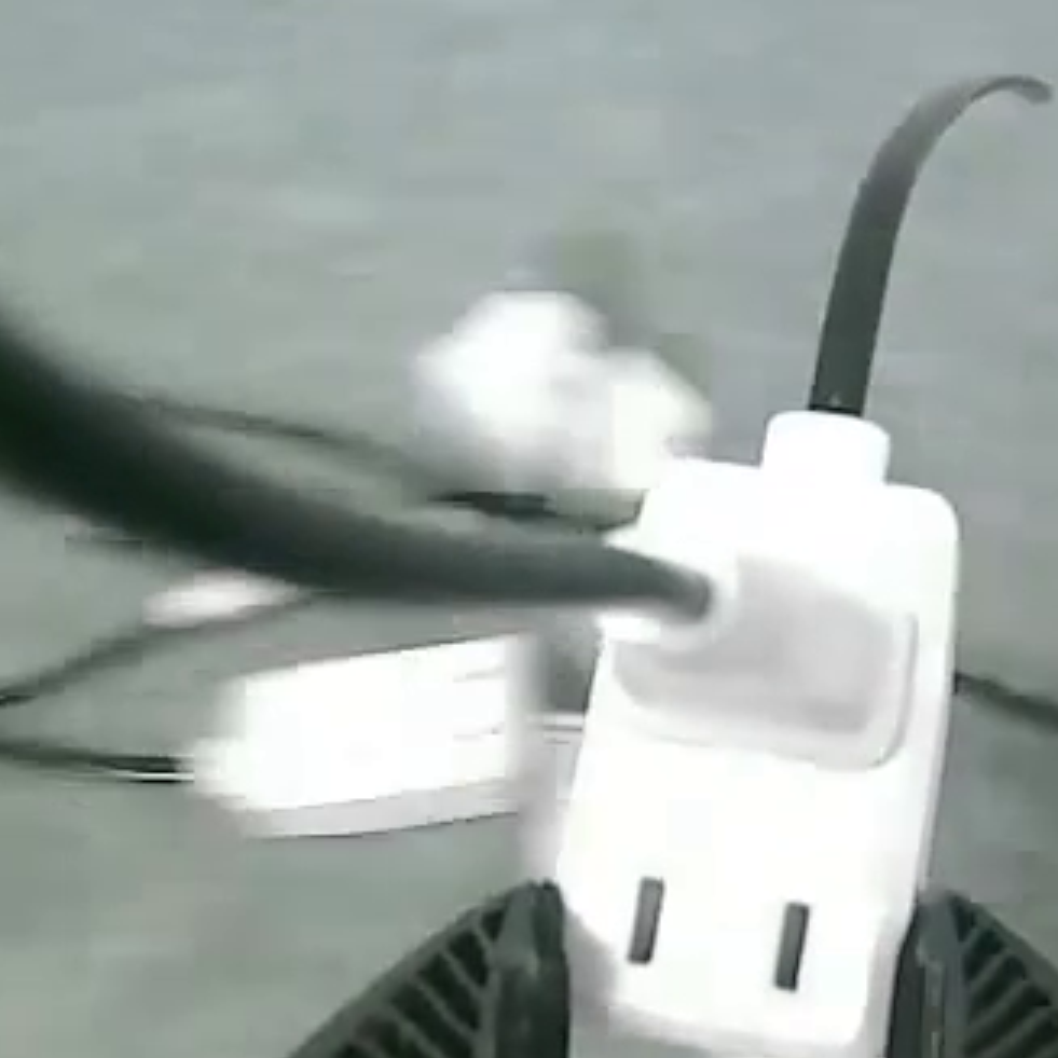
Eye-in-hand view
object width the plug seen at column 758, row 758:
3 centimetres
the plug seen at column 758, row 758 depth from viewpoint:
12 centimetres
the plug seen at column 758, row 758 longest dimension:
6 centimetres
